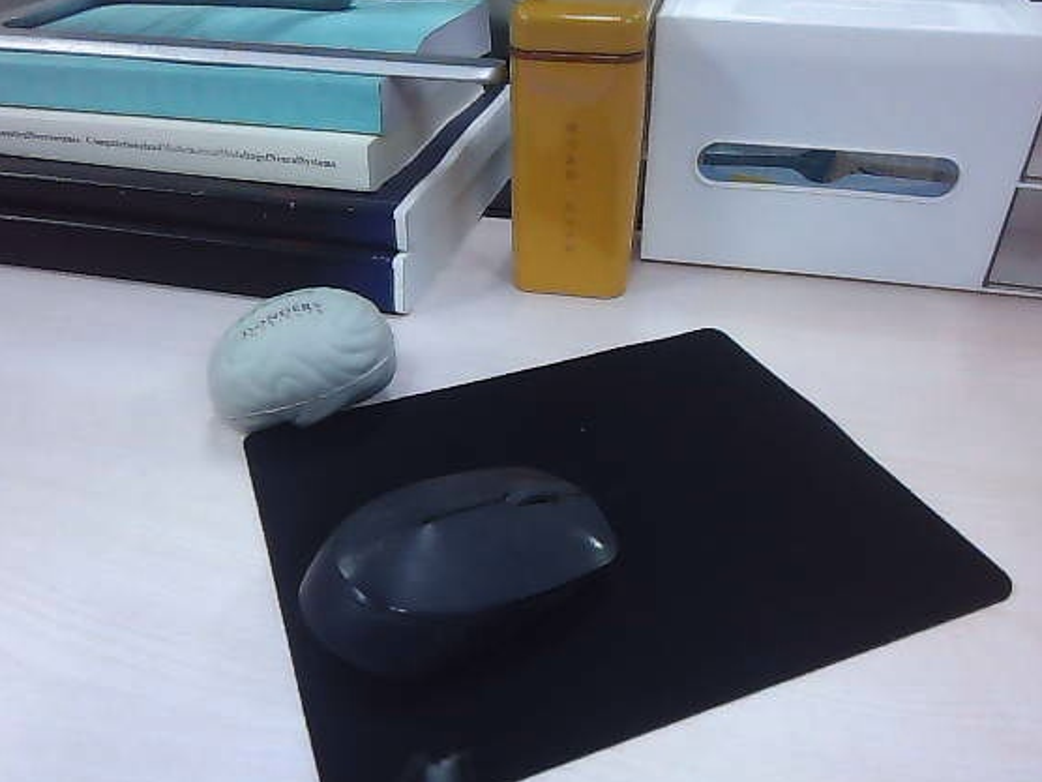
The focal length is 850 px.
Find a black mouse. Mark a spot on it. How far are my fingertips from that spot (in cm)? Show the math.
Where the fingertips would meet: at (437, 760), depth ≈ 9.6 cm
Black mouse: at (441, 567), depth ≈ 24.3 cm
Ahead = object depth - fingertip depth = 24.3 - 9.6 = 14.7 cm
Right of the fingertips ≈ -1.3 cm
Down from the fingertips ≈ 0.2 cm
Straight-line distance = sqrt(ahead^2 + right^2 + down^2) = sqrt(14.7^2 + (-1.3)^2 + 0.2^2) = 14.8 cm
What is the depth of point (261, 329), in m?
0.321
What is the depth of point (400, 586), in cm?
23.8
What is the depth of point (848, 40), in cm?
38.0
